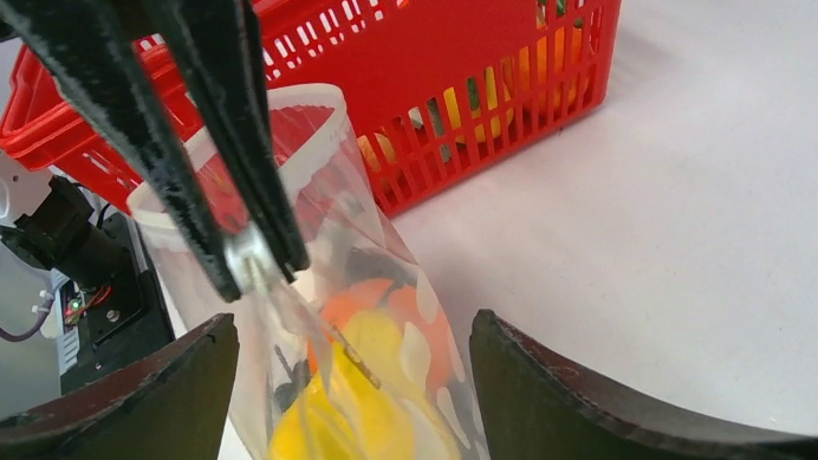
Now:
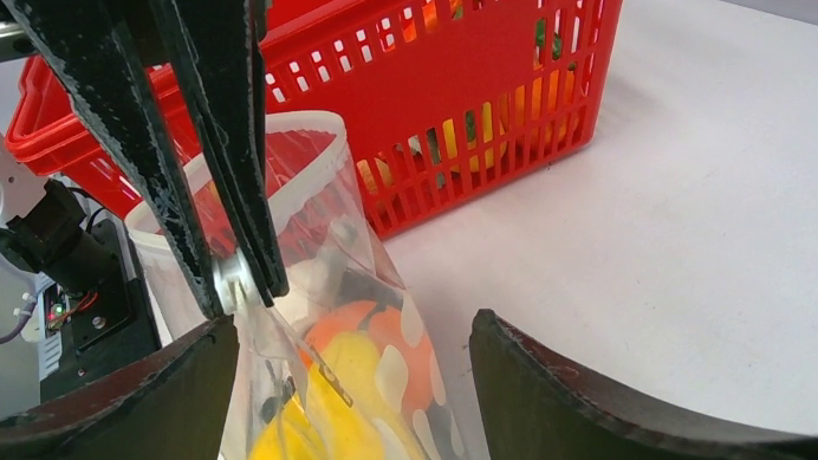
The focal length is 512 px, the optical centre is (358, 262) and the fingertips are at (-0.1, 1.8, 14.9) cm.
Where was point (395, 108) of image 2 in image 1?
[393, 77]
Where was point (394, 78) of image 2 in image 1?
[391, 45]
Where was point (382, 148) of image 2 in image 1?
[382, 121]
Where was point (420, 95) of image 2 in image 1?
[418, 62]
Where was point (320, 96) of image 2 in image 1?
[316, 68]
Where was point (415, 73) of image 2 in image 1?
[412, 39]
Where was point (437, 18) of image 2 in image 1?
out of view
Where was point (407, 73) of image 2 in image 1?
[404, 40]
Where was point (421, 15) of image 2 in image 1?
out of view
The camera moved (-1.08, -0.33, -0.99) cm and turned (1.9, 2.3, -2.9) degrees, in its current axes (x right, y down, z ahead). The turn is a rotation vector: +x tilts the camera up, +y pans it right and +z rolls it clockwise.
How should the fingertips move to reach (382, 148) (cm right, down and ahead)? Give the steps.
In image 1: (382, 121)
Lens distortion: small
With the camera's turn undone = (382, 121) rotated by (-1.9, -2.3, 2.9) degrees = (368, 140)
Parallax in x = 368 - 382 = -14 px
Pixels from centre = 368 - 358 = 10 px
Depth = (focal length * move right - pixels from centre * move ahead) / parallax = (512 * (-1.08) - 10 * (-0.99)) / (-14) = (-552.96 - (-9.9)) / (-14) = -543.06 / (-14) = 38.8 cm
Right of the camera = (x - centre x) * depth / focal length = (382 - 358) * 38.8 / 512 = 1.8 cm
Down from the camera = (y - centre y) * depth / focal length = (148 - 262) * 38.8 / 512 = -8.6 cm
From the fingertips = (right, down, depth) - fingertips = (1.8, -8.6, 38.8) - (-0.1, 1.8, 14.9) = (1.9, -10.4, 23.9) cm
Would the fingertips close on that exact spot? no
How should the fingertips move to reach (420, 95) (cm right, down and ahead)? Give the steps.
In image 1: (418, 62)
Lens distortion: small
With the camera's turn undone = (418, 62) rotated by (-1.9, -2.3, 2.9) degrees = (406, 85)
Parallax in x = 406 - 420 = -14 px
Pixels from centre = 406 - 358 = 48 px
Depth = (focal length * move right - pixels from centre * move ahead) / parallax = (512 * (-1.08) - 48 * (-0.99)) / (-14) = (-552.96 - (-47.52)) / (-14) = -505.44 / (-14) = 36.1 cm
Right of the camera = (x - centre x) * depth / focal length = (420 - 358) * 36.1 / 512 = 4.4 cm
Down from the camera = (y - centre y) * depth / focal length = (95 - 262) * 36.1 / 512 = -11.8 cm
From the fingertips = (right, down, depth) - fingertips = (4.4, -11.8, 36.1) - (-0.1, 1.8, 14.9) = (4.5, -13.6, 21.2) cm
Would the fingertips close on that exact spot? no
